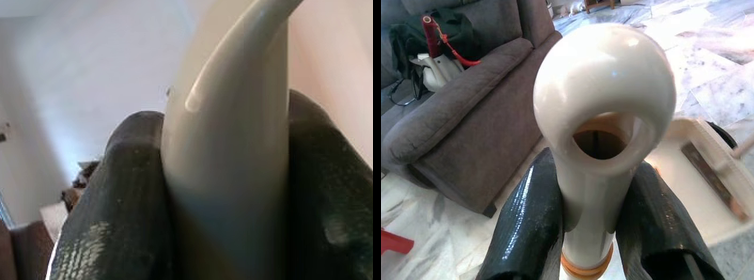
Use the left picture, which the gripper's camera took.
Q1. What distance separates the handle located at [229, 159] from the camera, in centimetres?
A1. 6.4

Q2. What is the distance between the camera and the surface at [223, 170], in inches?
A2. 2.5

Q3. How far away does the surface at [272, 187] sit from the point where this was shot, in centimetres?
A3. 6.5

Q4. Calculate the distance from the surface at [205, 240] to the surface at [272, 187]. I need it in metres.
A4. 0.014

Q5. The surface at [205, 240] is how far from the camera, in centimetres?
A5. 6.9

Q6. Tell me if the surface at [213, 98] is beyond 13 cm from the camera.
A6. No

